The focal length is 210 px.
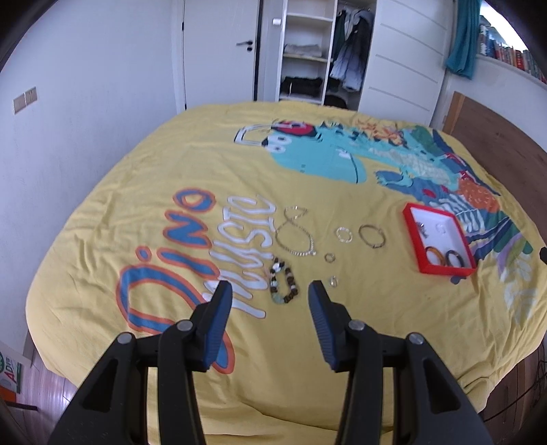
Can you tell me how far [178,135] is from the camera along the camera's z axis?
0.756 meters

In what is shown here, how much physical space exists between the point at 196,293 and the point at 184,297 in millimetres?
22

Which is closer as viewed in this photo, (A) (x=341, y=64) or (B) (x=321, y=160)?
(B) (x=321, y=160)

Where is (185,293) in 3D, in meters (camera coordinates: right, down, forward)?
(-0.140, 0.103, 0.314)

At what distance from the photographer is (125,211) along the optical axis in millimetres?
443

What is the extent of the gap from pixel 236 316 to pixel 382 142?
3.221 feet

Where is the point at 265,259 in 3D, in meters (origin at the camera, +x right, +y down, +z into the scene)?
(-0.010, 0.052, 0.381)

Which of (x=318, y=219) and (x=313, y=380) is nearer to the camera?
(x=313, y=380)

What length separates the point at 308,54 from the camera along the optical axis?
46.78 inches

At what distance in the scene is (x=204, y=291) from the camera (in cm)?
31.9

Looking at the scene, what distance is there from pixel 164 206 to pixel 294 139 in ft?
1.754

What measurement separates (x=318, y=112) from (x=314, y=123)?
21.2 centimetres

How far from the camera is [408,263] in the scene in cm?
39.9

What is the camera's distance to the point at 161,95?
1.583 meters

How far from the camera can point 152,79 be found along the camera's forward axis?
1357 mm

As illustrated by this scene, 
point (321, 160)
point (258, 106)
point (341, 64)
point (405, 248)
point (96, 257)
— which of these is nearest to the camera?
point (96, 257)

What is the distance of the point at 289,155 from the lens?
0.650 meters

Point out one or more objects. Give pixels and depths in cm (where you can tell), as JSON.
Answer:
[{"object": "red-rimmed white box", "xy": [410, 228], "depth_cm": 45.6}, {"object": "beaded bracelet", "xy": [284, 282]}, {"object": "small bracelet", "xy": [344, 234]}, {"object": "wooden floor", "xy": [34, 383]}, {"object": "thin bangle", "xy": [372, 236]}, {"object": "chain necklace", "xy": [295, 236]}]
